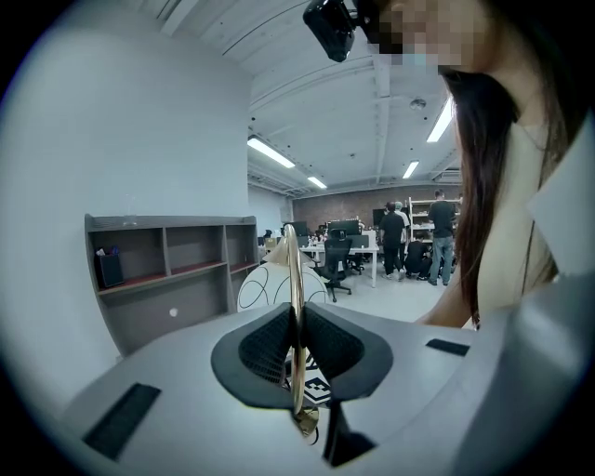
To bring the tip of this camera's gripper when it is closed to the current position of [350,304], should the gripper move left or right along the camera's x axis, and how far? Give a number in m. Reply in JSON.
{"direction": "right", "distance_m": 0.784}

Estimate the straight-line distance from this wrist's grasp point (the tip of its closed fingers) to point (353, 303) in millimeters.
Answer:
2165

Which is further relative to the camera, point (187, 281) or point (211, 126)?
point (211, 126)

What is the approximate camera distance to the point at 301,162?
321.8 centimetres

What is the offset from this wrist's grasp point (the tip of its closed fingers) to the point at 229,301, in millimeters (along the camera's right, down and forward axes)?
(-394, 317, 606)

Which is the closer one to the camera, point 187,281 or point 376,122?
point 187,281

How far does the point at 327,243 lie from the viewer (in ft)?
6.66

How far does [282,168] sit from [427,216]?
4636mm

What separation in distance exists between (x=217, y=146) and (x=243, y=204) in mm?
434

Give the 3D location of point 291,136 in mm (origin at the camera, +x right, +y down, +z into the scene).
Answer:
(-95, -1778, 2164)

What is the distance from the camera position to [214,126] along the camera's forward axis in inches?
27.50

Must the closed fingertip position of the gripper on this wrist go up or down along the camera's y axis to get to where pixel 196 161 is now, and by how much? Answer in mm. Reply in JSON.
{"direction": "up", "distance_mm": 478}

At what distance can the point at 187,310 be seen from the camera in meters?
0.57

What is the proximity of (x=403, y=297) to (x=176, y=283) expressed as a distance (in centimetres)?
266.0

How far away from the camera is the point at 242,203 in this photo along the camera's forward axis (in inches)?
37.34

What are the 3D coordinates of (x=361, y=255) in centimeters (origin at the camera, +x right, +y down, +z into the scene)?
(144.8, 41.2, 298.6)

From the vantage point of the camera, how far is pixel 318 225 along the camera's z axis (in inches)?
202.60

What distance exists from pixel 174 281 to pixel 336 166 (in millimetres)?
3989

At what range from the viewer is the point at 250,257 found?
929 mm

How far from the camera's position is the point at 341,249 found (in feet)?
6.78

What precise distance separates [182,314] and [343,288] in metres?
2.27

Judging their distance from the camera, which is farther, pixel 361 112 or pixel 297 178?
pixel 297 178

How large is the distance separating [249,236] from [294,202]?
4558mm

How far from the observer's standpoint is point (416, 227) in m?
3.58

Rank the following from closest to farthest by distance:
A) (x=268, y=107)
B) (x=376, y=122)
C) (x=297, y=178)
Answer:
(x=268, y=107), (x=376, y=122), (x=297, y=178)

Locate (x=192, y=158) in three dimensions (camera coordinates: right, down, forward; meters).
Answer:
(-0.573, -0.433, 0.611)

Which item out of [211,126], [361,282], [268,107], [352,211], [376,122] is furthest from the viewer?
[352,211]
